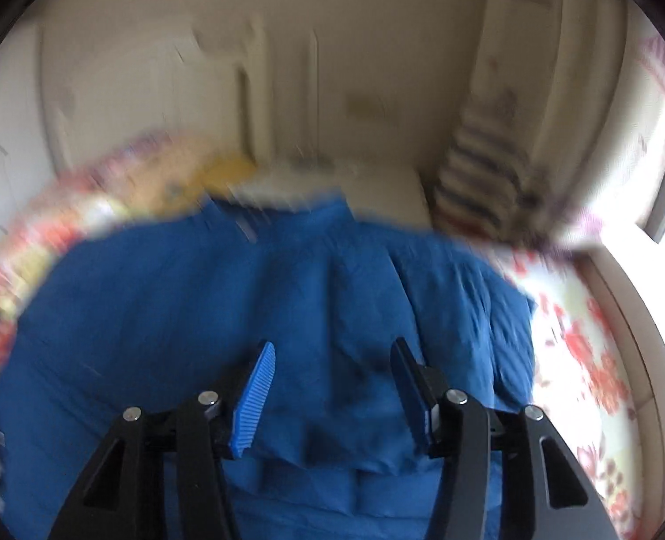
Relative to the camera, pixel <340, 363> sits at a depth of 143 millimeters.
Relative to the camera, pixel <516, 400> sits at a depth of 127 millimeters.
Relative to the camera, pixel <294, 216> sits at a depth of 276 millimeters.
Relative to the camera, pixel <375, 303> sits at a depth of 172 millimeters.
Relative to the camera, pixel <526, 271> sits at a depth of 258 millimeters.
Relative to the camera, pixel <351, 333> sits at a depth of 156 millimeters.
